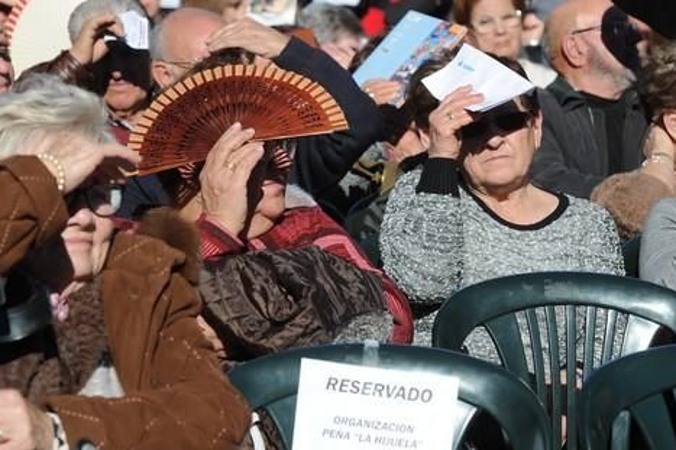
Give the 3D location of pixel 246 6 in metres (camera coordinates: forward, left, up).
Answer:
(18.06, 0.51, 1.23)

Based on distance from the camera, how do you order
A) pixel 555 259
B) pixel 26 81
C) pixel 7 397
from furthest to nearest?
pixel 555 259 → pixel 26 81 → pixel 7 397

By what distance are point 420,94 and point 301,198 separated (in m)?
1.16

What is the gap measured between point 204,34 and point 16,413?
7081 millimetres

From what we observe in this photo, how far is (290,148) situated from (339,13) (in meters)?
7.80

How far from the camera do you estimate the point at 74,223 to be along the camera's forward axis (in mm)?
6499

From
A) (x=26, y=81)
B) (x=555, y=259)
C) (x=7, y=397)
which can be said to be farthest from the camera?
(x=555, y=259)

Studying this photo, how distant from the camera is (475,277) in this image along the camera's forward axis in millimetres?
9501

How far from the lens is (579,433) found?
7495 mm

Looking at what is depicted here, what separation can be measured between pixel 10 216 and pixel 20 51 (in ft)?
20.4

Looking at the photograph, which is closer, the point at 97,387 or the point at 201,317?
the point at 97,387

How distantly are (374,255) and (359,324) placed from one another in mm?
1986

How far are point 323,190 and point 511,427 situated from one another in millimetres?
4372

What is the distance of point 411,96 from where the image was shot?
10610mm

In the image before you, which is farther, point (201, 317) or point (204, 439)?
point (201, 317)

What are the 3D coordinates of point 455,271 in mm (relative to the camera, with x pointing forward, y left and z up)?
(9377, -344, -136)

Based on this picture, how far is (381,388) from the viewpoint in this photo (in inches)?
268

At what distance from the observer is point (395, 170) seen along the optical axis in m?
12.1

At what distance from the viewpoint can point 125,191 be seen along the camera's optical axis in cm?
991

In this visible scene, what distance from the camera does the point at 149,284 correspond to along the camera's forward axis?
21.5ft

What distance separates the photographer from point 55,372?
6.36 meters

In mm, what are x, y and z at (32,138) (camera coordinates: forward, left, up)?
(6381, 609, 173)

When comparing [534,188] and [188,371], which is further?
[534,188]
